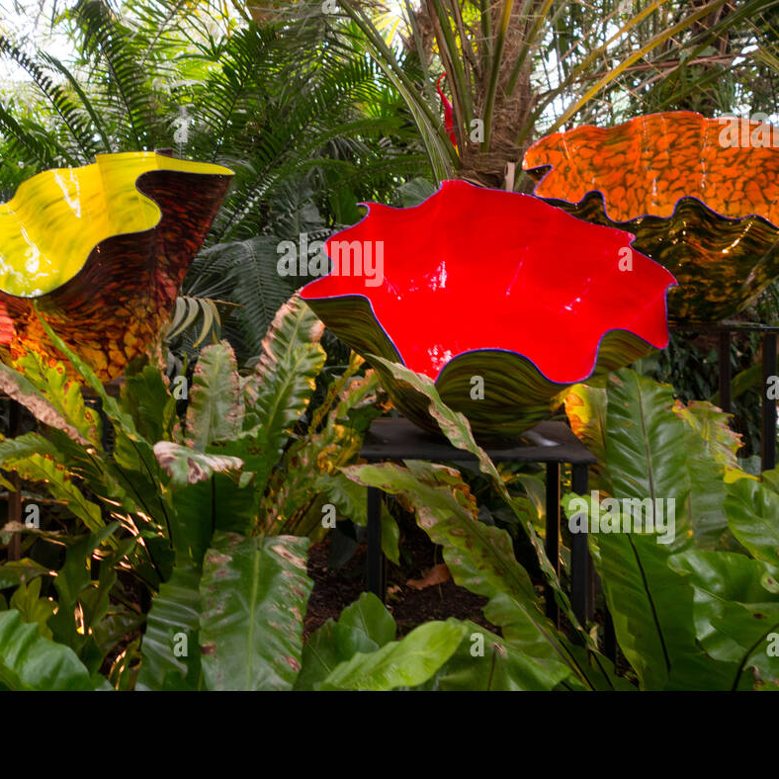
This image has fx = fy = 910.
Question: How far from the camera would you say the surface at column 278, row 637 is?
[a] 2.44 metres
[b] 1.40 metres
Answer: b

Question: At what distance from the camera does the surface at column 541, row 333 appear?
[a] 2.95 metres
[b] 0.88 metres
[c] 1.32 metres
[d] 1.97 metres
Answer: d

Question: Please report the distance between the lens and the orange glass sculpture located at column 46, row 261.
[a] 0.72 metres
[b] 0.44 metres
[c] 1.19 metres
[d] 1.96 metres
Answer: d

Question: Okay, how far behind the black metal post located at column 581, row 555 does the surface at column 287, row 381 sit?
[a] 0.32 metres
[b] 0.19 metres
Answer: a

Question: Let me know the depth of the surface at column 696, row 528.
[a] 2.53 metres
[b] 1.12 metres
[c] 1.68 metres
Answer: c

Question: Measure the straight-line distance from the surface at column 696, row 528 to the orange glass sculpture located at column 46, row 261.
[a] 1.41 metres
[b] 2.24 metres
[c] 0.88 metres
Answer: a

